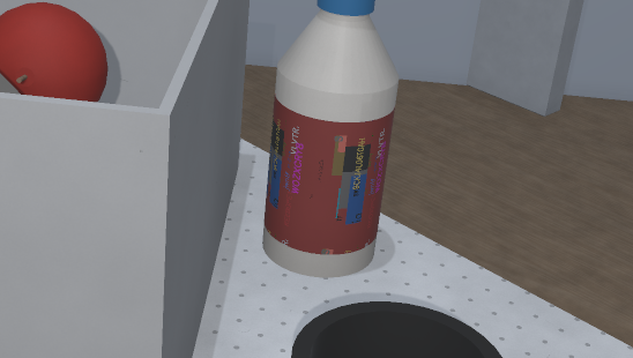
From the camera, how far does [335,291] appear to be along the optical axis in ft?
1.822

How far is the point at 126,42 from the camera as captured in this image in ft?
2.075

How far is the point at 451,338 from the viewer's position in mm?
453

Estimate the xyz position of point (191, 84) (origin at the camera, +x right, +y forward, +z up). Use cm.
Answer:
(-4.7, 37.7, 3.5)

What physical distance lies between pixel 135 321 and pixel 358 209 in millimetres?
208

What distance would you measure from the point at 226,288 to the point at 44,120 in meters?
0.233

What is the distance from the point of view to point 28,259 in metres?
0.357

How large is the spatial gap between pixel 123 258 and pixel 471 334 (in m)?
0.170

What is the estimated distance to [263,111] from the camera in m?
2.979

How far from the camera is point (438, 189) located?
263.9 cm

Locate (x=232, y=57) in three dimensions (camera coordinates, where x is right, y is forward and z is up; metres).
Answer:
(-0.045, 0.543, 0.065)

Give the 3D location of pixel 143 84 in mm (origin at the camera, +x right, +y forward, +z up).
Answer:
(-110, 645, 60)

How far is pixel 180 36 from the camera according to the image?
62.9 centimetres

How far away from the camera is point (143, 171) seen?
1.115 ft

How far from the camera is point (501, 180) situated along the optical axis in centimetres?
272.3
